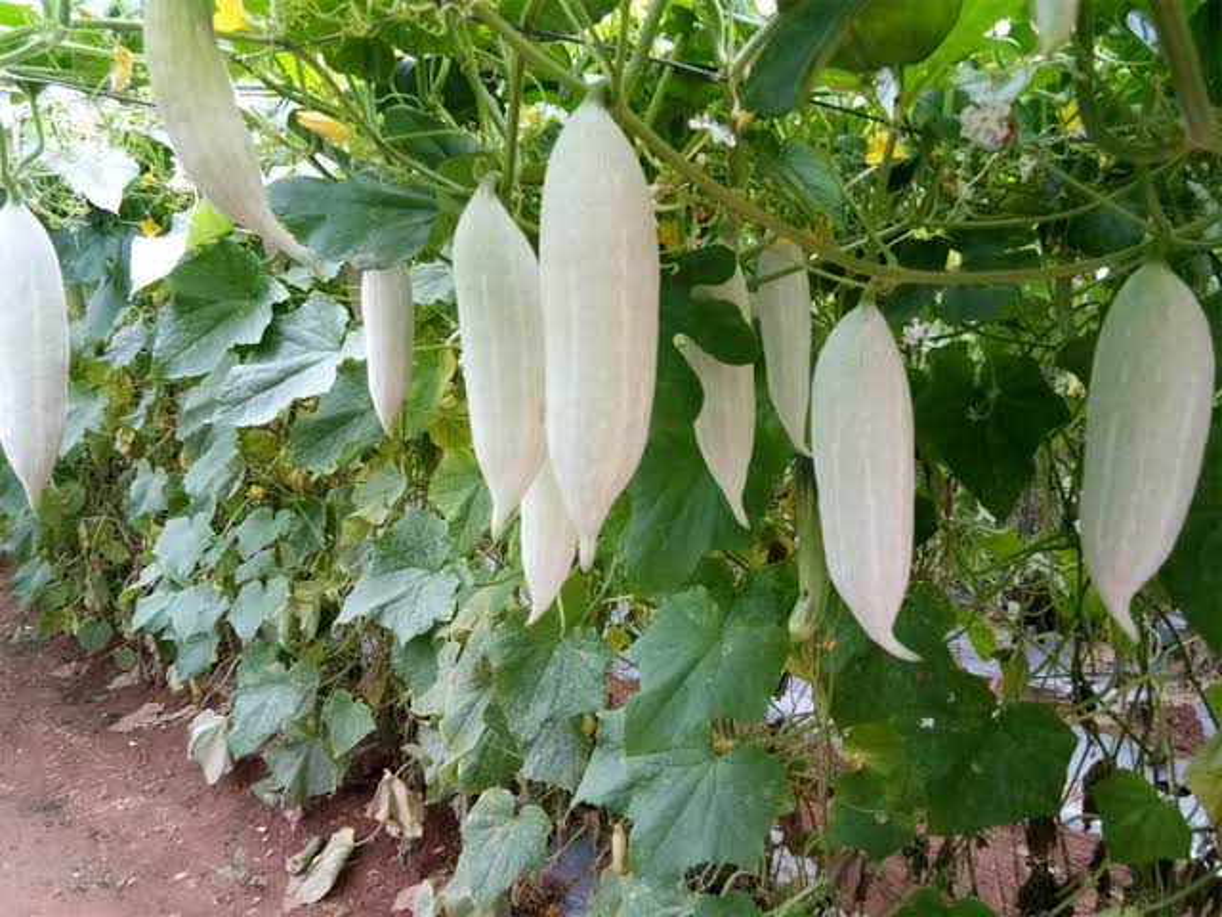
Depth reading at the white snake gourd at pixel column 596, row 314 in mm? Just the number.
1016
To pick up the white snake gourd at pixel column 596, row 314, how wide is it across in mm? Just the number.
74
What's the real length of the white snake gourd at pixel column 596, row 314, longest dimension in mm? Just the number.
300
